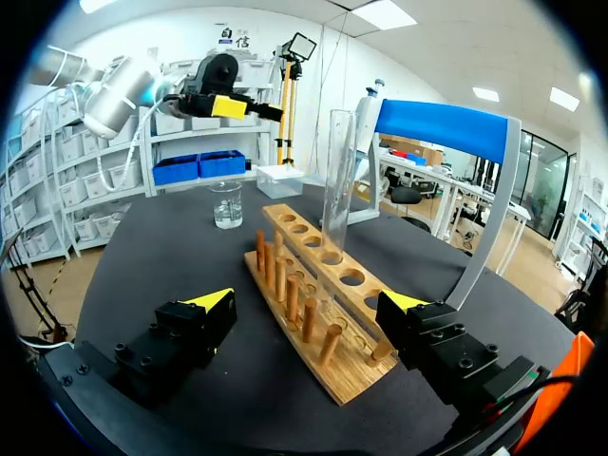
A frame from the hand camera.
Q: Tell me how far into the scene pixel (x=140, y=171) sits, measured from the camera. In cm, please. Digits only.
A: 134.5
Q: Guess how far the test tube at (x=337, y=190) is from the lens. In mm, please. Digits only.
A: 147
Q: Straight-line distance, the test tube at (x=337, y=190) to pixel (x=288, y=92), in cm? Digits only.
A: 225.5
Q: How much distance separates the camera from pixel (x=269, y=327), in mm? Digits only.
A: 196
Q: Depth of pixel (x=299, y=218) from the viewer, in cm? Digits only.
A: 24.7
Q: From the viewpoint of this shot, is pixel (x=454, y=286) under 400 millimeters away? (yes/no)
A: Yes.
